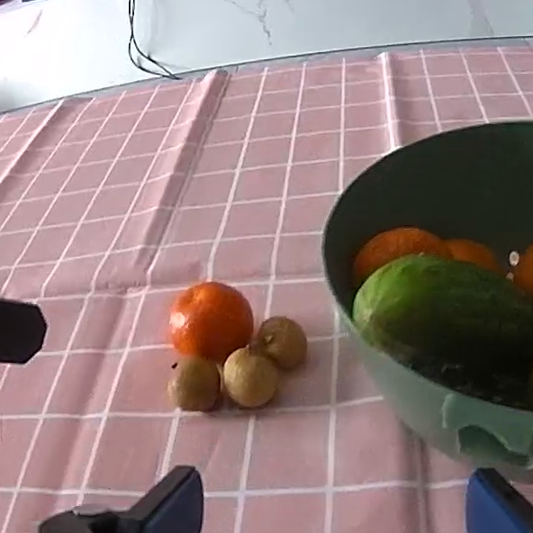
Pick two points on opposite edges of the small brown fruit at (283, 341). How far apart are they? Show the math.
Physical size: about 2.6 cm
Opposite edges: (261, 326), (305, 357)
Apparent size = sqrt((305 - 261)^2 + (357 - 326)^2) = 54 px
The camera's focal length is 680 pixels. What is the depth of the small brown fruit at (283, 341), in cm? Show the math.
Depth = focal length * physical size / apparent size = 680 * 2.6 / 54 = 32.7 cm
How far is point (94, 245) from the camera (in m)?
0.435
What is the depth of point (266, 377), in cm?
30.3
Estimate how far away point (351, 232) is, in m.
0.293
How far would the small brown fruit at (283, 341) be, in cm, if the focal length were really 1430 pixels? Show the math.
Depth = focal length * physical size / apparent size = 1430 * 2.6 / 54 = 68.9 cm
